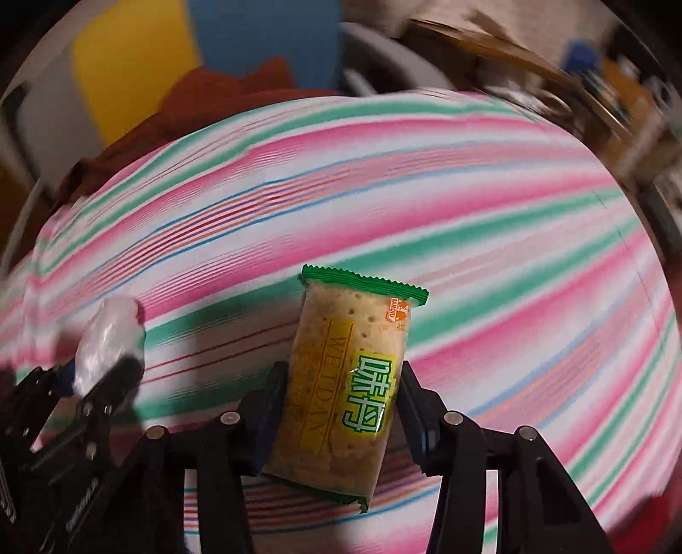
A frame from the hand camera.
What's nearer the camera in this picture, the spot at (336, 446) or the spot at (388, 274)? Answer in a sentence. The spot at (336, 446) is closest.
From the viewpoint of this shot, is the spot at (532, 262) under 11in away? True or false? true
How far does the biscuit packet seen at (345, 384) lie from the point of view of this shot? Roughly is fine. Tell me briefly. About 4in.
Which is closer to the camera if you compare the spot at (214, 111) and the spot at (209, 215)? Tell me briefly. Looks like the spot at (209, 215).
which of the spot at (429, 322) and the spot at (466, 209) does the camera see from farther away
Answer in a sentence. The more distant is the spot at (466, 209).
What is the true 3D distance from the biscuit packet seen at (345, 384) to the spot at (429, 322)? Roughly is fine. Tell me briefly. Looks like 3in.
